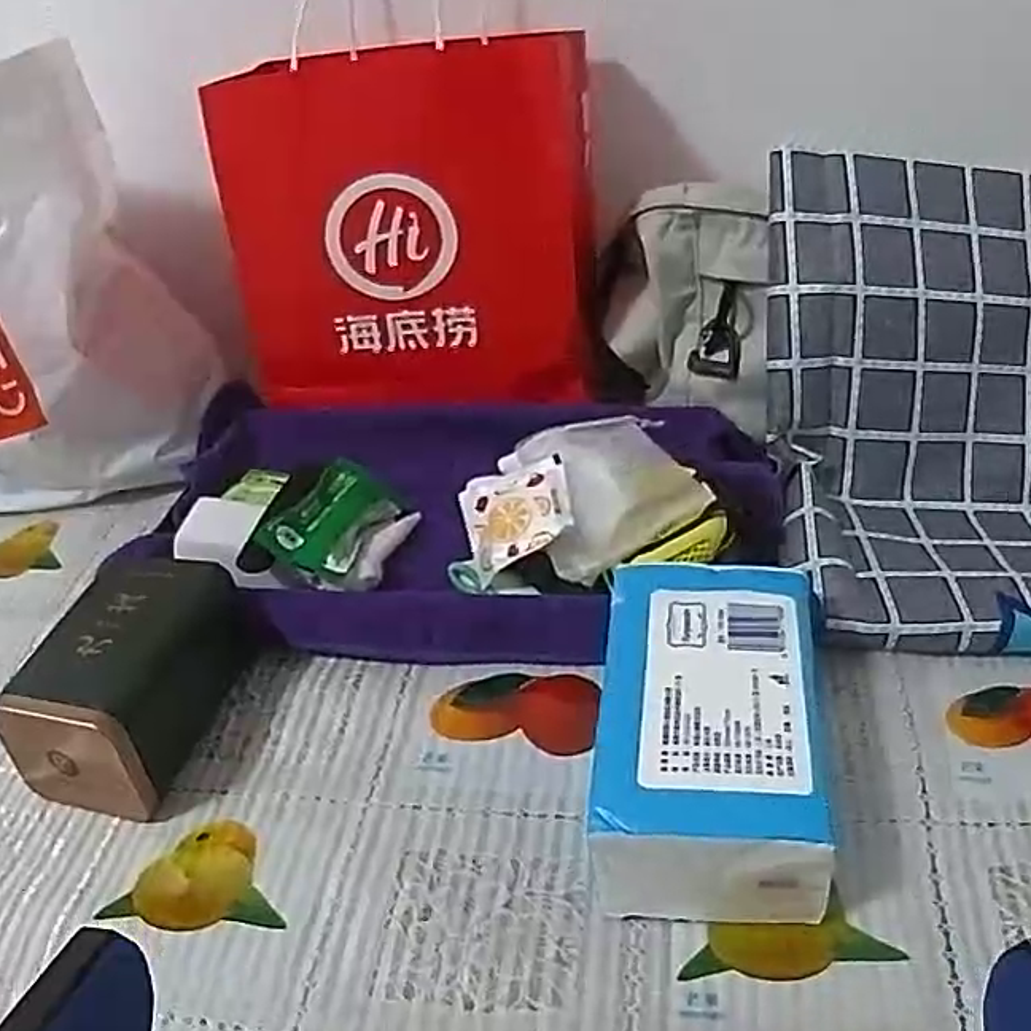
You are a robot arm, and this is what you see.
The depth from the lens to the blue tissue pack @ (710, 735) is 37.1 centimeters.
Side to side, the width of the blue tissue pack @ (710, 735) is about 9.0 centimeters.
